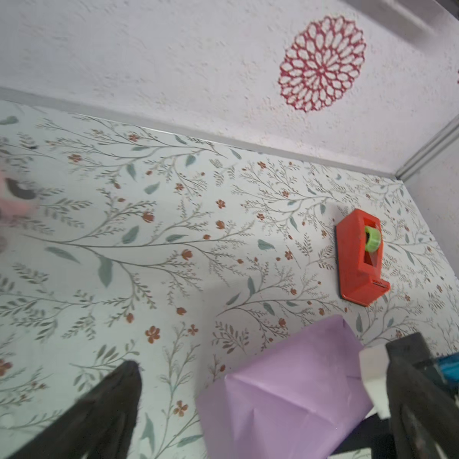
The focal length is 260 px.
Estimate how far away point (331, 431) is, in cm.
19.4
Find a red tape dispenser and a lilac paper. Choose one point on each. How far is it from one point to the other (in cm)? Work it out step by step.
Red tape dispenser: pixel (363, 287), depth ≈ 41.7 cm
Lilac paper: pixel (284, 408), depth ≈ 19.3 cm
Gap across the image ≈ 14.8 cm
Depth gap = 41.7 − 19.3 = 22.4 cm
Distance = √(gap across the image² + depth gap²) = √(14.8² + 22.4²) = 26.8 cm
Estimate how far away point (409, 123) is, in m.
0.67
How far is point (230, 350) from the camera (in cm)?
32.6
